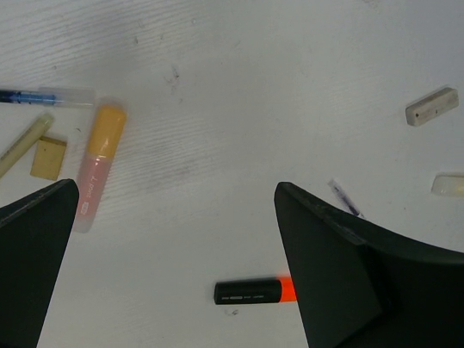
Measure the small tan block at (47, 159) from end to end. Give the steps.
Physical span ≈ 3.5 cm
Endpoints: (43, 178), (53, 139)
Apparent span = √((53 − 43)² + (178 − 139)²) = 40 px
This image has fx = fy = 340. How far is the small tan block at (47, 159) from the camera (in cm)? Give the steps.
Distance from the camera = focal length × physical span ÷ apparent span = 340 × 3.5 ÷ 40 = 29.8 cm
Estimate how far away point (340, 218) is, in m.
0.099
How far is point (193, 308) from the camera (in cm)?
36.9
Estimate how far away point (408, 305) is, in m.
0.061
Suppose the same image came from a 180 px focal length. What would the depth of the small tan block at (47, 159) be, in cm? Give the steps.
Distance from the camera = focal length × physical span ÷ apparent span = 180 × 3.5 ÷ 40 = 15.8 cm
